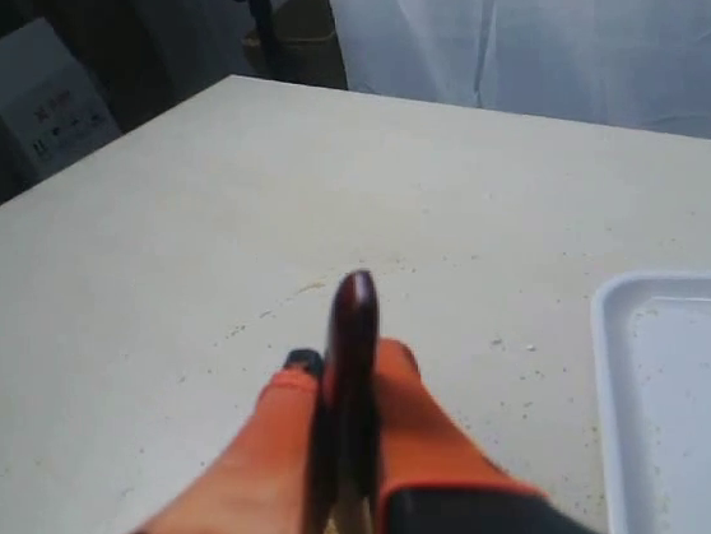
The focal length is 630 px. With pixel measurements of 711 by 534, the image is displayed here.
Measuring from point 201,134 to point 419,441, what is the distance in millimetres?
603

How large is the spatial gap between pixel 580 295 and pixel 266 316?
18.3cm

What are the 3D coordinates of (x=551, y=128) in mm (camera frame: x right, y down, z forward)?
(154, -110, 496)

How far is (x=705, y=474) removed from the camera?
0.258 meters

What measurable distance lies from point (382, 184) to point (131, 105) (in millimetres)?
1275

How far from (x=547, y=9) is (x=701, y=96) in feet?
0.509

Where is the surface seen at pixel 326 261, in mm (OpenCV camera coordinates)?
(-19, -3, 422)

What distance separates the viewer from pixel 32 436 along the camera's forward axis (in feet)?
1.161

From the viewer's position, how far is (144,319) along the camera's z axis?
415 millimetres

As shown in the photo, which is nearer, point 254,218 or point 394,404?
point 394,404

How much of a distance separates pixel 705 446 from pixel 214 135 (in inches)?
19.90

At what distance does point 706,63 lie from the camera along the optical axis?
1.726 ft

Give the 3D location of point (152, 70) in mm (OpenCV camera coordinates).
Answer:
(-538, -519, 1626)

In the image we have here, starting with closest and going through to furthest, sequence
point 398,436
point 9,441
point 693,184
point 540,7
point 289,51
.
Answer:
point 398,436 → point 9,441 → point 693,184 → point 540,7 → point 289,51

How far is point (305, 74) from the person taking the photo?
83.5cm

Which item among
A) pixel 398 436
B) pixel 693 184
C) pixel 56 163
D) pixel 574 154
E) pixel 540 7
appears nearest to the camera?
pixel 398 436

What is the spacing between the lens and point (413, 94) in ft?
2.428

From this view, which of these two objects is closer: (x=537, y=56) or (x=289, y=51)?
(x=537, y=56)

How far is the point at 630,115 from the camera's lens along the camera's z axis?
593mm

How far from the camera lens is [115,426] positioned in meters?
0.346

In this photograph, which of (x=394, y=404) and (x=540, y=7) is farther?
(x=540, y=7)

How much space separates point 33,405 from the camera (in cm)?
37.3

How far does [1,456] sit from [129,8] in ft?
4.820
